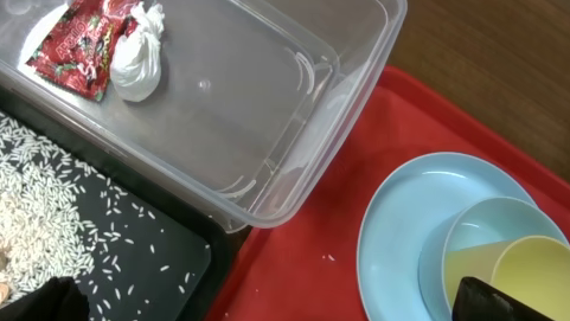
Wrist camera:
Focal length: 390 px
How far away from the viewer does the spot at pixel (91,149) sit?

265 millimetres

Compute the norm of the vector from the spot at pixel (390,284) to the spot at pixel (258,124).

164 millimetres

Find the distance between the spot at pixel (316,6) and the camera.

306 millimetres

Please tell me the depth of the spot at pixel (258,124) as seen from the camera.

314 millimetres

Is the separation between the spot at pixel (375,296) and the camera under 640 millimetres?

Yes

